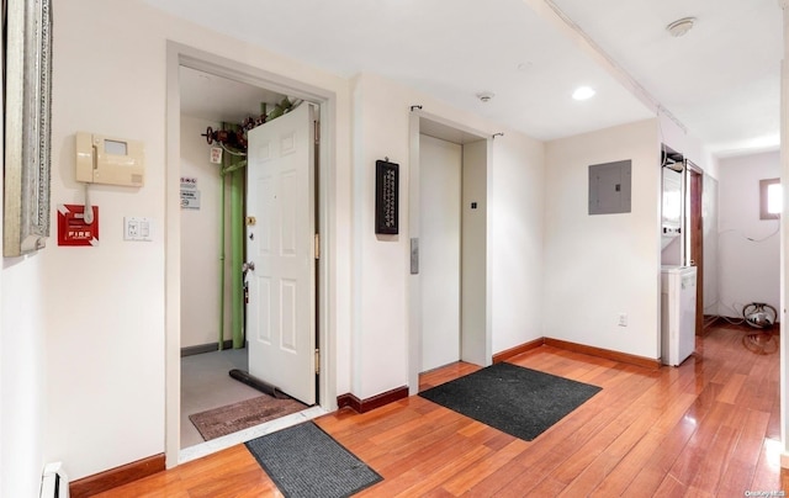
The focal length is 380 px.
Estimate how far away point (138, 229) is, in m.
1.756
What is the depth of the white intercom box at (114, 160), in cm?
166.8
